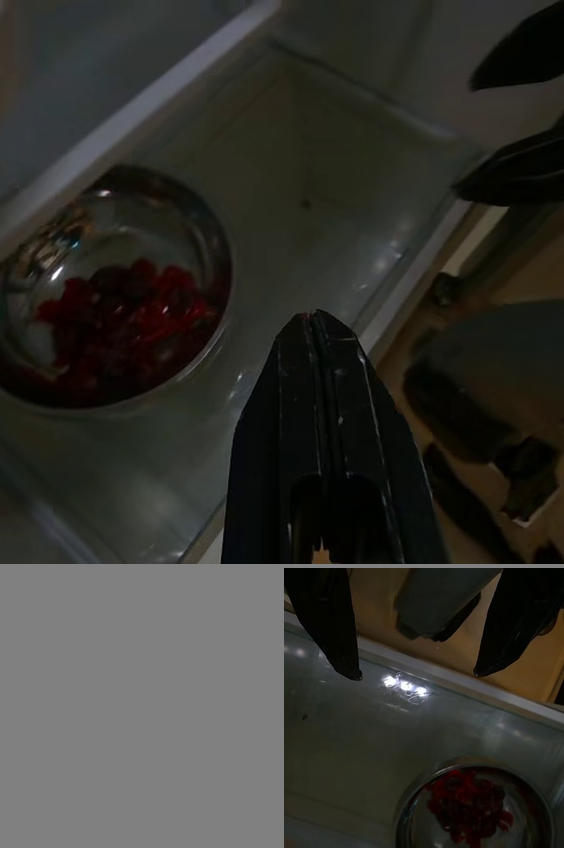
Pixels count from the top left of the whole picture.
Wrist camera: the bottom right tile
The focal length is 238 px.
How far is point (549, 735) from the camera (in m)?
0.34
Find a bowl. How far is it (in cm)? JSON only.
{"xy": [474, 806], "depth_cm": 30.9}
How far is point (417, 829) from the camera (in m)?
0.29
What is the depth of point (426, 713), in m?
0.36
